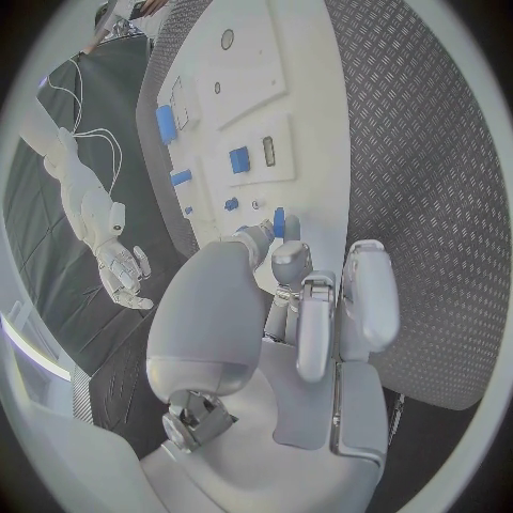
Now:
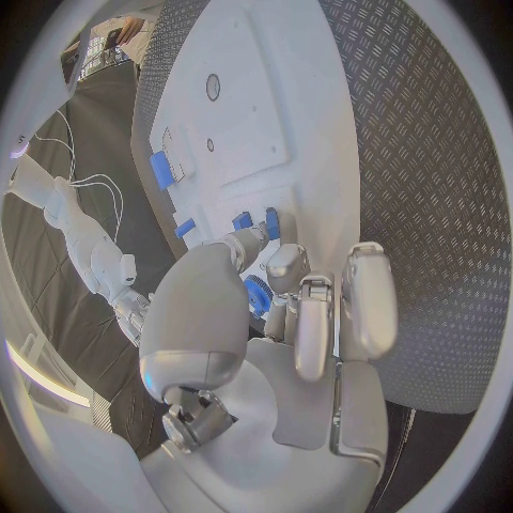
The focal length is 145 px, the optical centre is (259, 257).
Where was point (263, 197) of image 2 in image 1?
[261, 129]
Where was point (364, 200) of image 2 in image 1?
[356, 130]
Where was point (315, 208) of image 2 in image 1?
[310, 138]
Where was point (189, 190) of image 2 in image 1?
[190, 141]
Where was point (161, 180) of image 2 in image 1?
[164, 131]
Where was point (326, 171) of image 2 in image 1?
[320, 102]
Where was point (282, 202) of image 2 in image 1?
[279, 132]
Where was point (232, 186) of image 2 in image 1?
[233, 127]
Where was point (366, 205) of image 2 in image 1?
[357, 135]
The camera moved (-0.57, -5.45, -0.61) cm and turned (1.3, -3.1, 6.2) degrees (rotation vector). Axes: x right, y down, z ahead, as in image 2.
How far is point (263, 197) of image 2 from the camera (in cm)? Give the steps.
Same point in image 1: (261, 129)
Lens distortion: too large to triangulate
Estimated depth ≈ 13.5 cm
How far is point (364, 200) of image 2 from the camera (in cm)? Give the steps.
Same point in image 1: (356, 130)
Lens distortion: too large to triangulate
Estimated depth ≈ 8.9 cm
